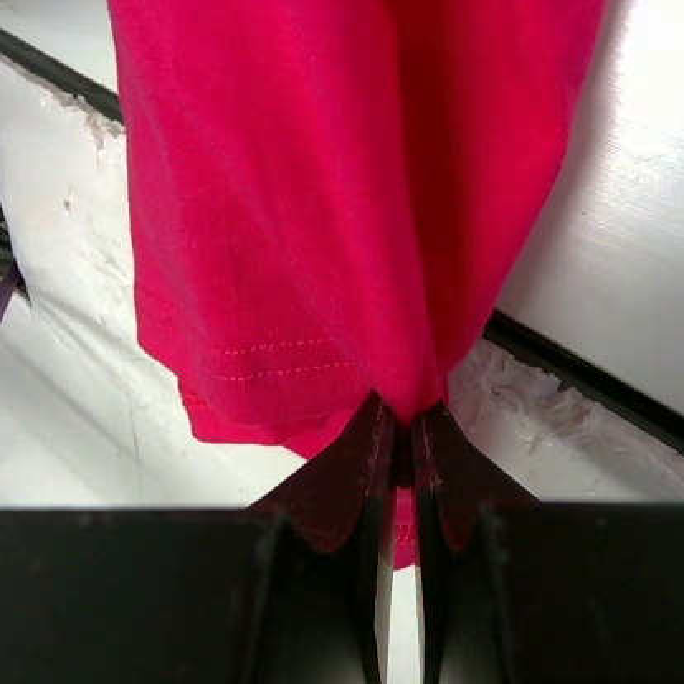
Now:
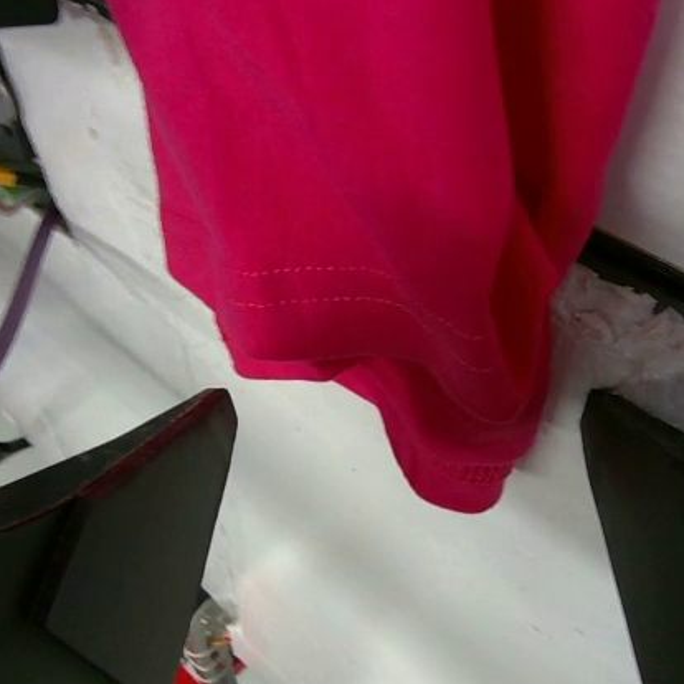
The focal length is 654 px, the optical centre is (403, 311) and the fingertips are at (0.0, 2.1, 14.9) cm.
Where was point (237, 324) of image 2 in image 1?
[218, 395]
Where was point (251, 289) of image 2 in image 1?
[232, 365]
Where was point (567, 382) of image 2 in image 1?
[488, 447]
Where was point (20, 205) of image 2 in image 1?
out of view
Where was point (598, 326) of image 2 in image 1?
[513, 400]
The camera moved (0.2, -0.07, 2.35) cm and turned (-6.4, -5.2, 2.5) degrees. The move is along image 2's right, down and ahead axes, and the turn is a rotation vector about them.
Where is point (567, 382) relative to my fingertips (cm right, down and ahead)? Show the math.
Same point in image 1: (488, 447)
Lens distortion: small
Without the rotation = (488, 447) rotated by (6.4, 5.2, -2.5) degrees = (552, 369)
Shift in x = 552 - 567 = -15 px
Pixels from centre = 552 - 403 = 149 px
Depth = (focal length * move right - pixels from centre * move ahead) / shift = (654 * 0.2 - 149 * 2.35) / (-15) = (130.8 - 350.15) / (-15) = -219.35 / (-15) = 14.6 cm
Right of the camera = (x - centre x) * depth / focal length = (567 - 403) * 14.6 / 654 = 3.7 cm
Down from the camera = (y - centre y) * depth / focal length = (382 - 311) * 14.6 / 654 = 1.6 cm
From the fingertips = (right, down, depth) - fingertips = (3.7, 1.6, 14.6) - (0.0, 2.1, 14.9) = (3.7, -0.5, -0.3) cm
Between the fingers? maybe
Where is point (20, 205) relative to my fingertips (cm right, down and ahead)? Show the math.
Same point in image 1: out of view, so can't triangulate
Estimated depth ≈ 28.7 cm
Right of the camera ≈ -17.0 cm
Down from the camera ≈ -4.7 cm
From the fingertips = (right, down, depth) - fingertips = (-17.0, -4.7, 28.7) - (0.0, 2.1, 14.9) = (-17.0, -6.8, 13.8) cm
Between the fingers? no
